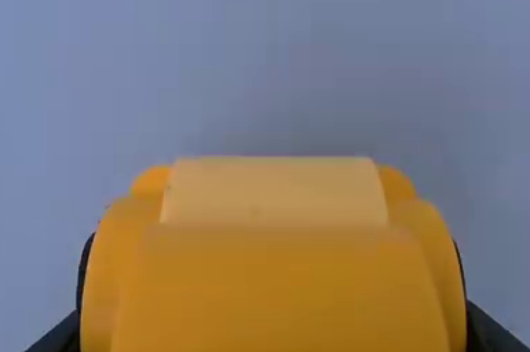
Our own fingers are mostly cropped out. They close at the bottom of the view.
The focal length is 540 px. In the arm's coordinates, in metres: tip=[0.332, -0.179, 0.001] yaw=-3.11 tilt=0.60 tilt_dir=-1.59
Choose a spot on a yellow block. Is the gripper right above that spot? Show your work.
Yellow block: at (281, 325)
Going straight down, the gripper lands at: (272, 336)
Error right in the image ≈ 0.000 m
Error up in the image ≈ 0.008 m
Image right, in the arm's axes = (cos(yaw), sin(yaw)) = (cos(-3.11), sin(-3.11)) = (-1.000, -0.032)
Image up, in the arm's axes = (-sin(yaw), cos(yaw)) = (0.032, -1.000)
Move = error right * image right + error up * image up = 0.000 * (-1.000, -0.032) + 0.008 * (0.032, -1.000) = (0.000, -0.008) m
New position = tip + move = (0.332, -0.179) + (0.000, -0.008) = (0.332, -0.187) m
Length of the move = sqrt(0.000^2 + (-0.008)^2) = 0.008 m
Lined up (within 0.02 m)? 0.008 < 0.02, so yes
